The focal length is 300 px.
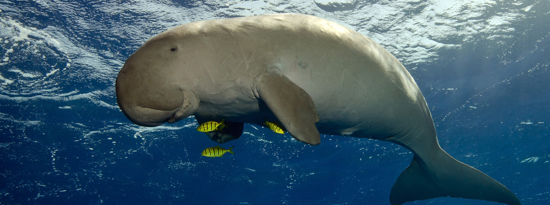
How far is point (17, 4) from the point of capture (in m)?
5.56

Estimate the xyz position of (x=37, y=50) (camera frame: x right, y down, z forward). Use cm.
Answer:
(-538, -118, 678)

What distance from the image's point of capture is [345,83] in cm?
228

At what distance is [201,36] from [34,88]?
8963 mm

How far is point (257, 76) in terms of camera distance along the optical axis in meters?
1.93

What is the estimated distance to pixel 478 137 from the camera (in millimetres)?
14761

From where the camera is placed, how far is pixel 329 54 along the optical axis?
220 centimetres

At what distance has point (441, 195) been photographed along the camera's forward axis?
4.39 metres

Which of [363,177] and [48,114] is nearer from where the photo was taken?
[48,114]

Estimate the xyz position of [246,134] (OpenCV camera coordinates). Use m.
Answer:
(-1.13, 1.27, 11.89)

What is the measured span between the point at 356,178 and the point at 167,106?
1913 cm

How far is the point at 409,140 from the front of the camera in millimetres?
3359

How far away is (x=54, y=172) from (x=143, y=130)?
23.6ft

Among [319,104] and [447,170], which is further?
[447,170]

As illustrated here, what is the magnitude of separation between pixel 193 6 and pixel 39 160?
12.2 meters

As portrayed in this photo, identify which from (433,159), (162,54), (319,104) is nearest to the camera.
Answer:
(162,54)

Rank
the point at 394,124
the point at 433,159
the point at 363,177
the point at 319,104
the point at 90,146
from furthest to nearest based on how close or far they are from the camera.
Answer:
the point at 363,177, the point at 90,146, the point at 433,159, the point at 394,124, the point at 319,104

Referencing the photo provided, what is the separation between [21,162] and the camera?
13335 millimetres

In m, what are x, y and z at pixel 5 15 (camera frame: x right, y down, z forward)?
(-5.21, -1.69, 5.79)

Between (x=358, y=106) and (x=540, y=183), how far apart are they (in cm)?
3207

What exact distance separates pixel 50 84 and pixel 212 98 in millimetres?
8460

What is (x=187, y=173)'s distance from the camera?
15892mm

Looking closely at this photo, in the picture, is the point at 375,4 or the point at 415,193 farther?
the point at 375,4
